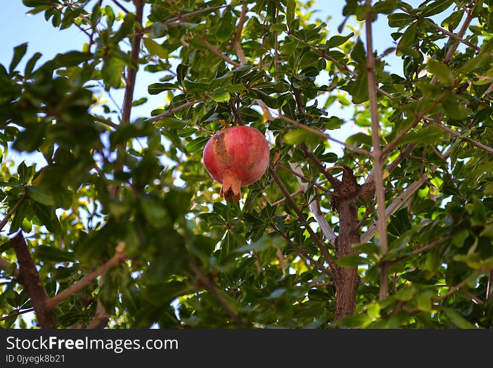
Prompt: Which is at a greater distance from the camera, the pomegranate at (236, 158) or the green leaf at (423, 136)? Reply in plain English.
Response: The pomegranate, I'd say.

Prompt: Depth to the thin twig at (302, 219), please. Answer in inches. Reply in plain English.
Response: Depth: 53.0 inches.

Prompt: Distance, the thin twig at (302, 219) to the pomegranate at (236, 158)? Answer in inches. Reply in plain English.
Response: Somewhere around 9.3 inches.

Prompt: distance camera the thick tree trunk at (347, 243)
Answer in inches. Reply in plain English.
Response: Roughly 50.0 inches.

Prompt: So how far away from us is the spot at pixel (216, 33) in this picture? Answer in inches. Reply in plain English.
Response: Roughly 45.4 inches.

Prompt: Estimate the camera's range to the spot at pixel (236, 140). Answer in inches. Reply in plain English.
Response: That's 45.7 inches.

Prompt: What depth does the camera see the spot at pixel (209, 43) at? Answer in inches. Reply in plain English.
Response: Roughly 46.4 inches from the viewpoint.

